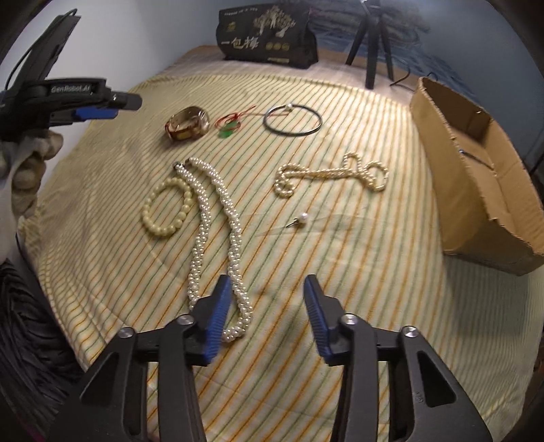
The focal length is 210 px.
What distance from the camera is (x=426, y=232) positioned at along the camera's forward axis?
0.144 metres

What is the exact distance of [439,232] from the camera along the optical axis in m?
0.143

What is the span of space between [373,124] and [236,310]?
9.95 inches

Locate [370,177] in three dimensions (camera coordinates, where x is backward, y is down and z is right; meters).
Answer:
(-0.168, -0.043, 0.092)

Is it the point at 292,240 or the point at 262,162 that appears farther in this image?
the point at 262,162

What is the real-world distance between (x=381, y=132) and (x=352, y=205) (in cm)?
12.3

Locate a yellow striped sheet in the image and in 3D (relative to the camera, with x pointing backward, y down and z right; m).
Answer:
(374, 277), at (-0.135, 0.038, 0.077)

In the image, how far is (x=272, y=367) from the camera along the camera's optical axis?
4.52 inches

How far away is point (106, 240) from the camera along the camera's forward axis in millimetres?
174

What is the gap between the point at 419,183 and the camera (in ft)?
0.550

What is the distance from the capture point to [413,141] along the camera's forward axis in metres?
0.197

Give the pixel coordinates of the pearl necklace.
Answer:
[332,173]

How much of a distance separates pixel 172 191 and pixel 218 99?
0.177 meters

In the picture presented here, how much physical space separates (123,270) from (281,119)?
23.6 cm

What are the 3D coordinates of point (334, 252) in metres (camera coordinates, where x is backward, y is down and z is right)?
(-0.148, 0.020, 0.049)

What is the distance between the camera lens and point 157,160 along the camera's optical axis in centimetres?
21.8

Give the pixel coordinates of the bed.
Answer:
(102, 272)

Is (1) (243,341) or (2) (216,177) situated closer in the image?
(1) (243,341)

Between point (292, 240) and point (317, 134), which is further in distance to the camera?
point (317, 134)

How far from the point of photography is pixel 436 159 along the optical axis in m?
0.153

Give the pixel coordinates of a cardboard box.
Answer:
(476, 190)
